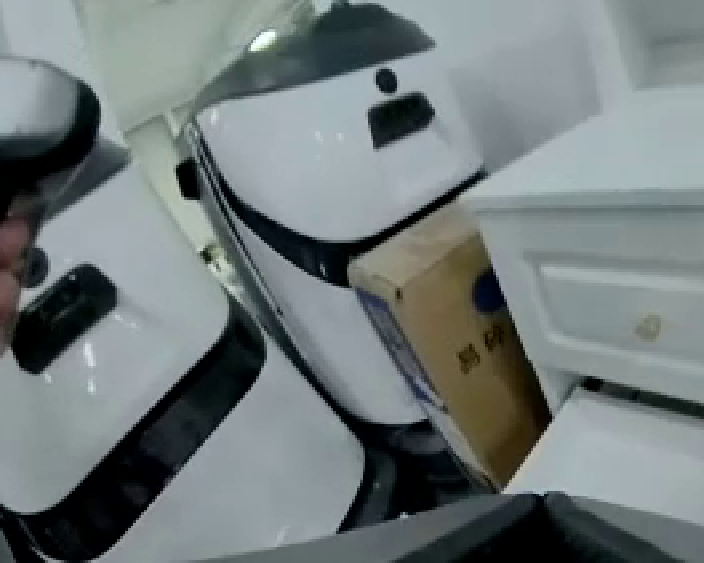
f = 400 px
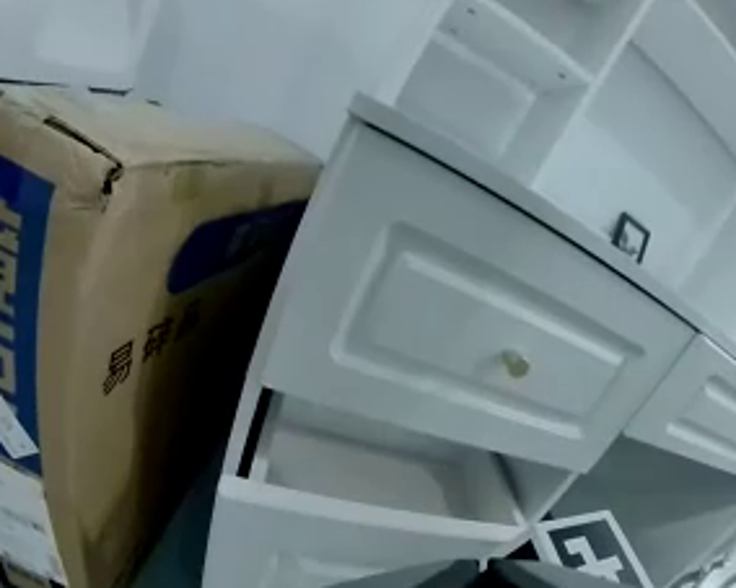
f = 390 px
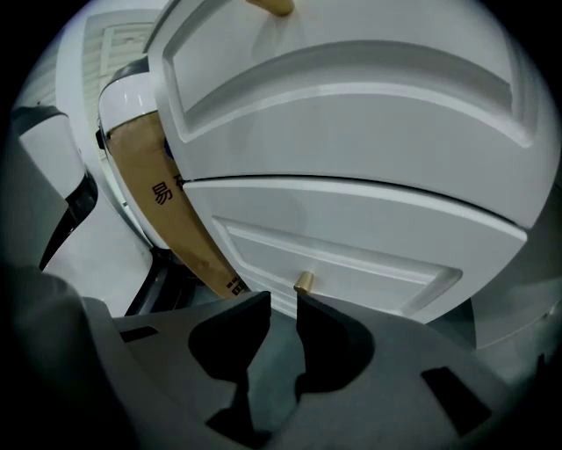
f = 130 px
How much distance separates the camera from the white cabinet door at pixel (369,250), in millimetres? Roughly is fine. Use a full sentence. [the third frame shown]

The white cabinet door at pixel (369,250) has a depth from the camera of 91 millimeters.

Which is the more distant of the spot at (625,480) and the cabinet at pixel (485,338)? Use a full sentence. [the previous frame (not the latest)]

Of the spot at (625,480) and the cabinet at pixel (485,338), the one with the larger depth is the spot at (625,480).

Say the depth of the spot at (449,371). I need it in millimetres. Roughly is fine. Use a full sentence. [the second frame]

The camera's distance to the spot at (449,371) comes out to 336 millimeters.

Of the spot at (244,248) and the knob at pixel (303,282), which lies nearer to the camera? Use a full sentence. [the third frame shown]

Out of the spot at (244,248) and the knob at pixel (303,282), closest to the camera is the knob at pixel (303,282).

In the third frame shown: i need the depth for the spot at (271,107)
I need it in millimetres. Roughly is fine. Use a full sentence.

The camera is separated from the spot at (271,107) by 64 millimeters.

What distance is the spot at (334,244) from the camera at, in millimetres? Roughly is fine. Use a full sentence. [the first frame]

In camera coordinates, the spot at (334,244) has a depth of 824 millimeters.

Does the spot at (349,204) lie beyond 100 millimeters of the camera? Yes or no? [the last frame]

no

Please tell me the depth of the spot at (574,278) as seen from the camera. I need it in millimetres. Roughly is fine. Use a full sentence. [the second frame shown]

Relative to the camera, the spot at (574,278) sits at a depth of 307 millimeters.

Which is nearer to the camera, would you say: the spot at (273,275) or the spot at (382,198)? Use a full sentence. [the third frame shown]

Measured from the camera, the closer of the spot at (273,275) and the spot at (382,198) is the spot at (382,198).

